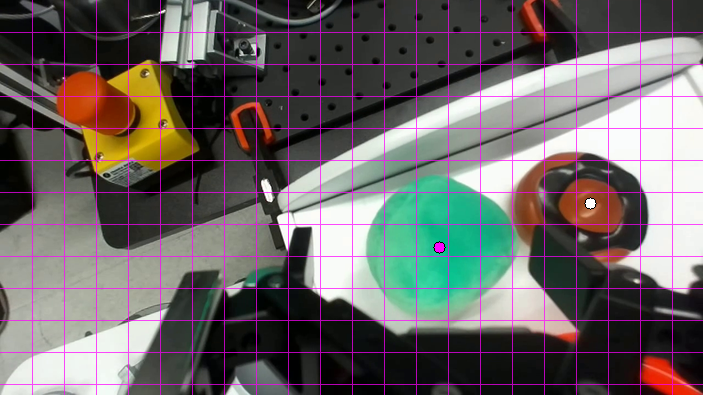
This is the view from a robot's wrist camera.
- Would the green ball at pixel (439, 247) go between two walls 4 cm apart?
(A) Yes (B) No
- B
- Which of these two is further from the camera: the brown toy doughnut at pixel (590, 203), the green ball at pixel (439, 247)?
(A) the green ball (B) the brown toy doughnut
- B
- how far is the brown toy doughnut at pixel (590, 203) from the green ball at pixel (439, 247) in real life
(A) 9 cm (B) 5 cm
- A
